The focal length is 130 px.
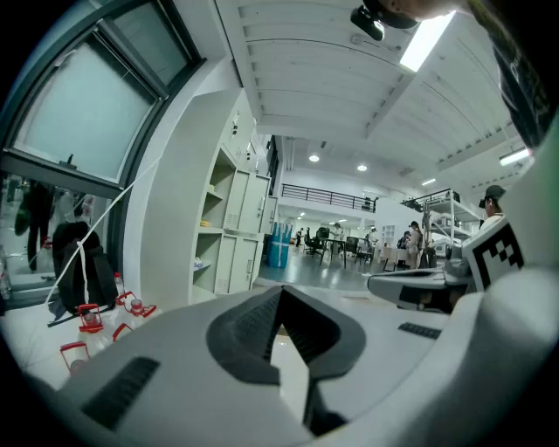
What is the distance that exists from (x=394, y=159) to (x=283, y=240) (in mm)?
2859

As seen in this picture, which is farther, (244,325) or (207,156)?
(207,156)

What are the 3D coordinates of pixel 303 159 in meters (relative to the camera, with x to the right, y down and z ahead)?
(0.943, -2.524, 4.969)

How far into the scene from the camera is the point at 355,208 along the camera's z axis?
4.91 m

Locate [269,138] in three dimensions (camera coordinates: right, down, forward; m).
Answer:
(-0.269, -2.106, 2.984)

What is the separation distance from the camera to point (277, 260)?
8.248ft

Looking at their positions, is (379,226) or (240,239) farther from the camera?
(379,226)

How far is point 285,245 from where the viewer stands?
2559 mm

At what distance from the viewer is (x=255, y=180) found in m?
0.89

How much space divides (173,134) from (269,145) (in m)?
2.96

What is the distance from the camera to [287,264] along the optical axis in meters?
2.82

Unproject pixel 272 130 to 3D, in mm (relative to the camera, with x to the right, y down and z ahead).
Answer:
(-137, -1557, 1975)

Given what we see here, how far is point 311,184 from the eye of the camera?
513.9 cm

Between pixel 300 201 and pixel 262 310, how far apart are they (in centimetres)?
513.9

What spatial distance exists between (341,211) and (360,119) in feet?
12.39

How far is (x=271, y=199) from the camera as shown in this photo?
4.671ft

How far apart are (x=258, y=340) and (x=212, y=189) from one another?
85.2 cm

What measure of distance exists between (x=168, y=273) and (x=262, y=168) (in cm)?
133.8

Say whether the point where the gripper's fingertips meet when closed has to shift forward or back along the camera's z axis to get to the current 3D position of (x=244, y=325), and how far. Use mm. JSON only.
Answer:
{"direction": "back", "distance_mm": 48}

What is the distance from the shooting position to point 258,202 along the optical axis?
35.36 inches

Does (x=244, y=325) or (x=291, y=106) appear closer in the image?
(x=244, y=325)

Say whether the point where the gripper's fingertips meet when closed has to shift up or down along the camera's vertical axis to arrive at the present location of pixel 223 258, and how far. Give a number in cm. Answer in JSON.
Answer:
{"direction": "down", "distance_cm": 19.2}

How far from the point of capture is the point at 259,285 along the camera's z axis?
176.1cm

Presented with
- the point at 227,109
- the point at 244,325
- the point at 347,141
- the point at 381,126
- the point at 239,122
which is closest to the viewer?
the point at 244,325

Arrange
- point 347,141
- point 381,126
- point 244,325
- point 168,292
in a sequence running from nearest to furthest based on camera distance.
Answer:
point 244,325 < point 168,292 < point 381,126 < point 347,141

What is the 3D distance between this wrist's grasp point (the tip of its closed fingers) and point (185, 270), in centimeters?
63.6

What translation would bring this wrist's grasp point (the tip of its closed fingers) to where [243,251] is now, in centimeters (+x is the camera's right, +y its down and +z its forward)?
(-25.8, 14.6, 75.3)
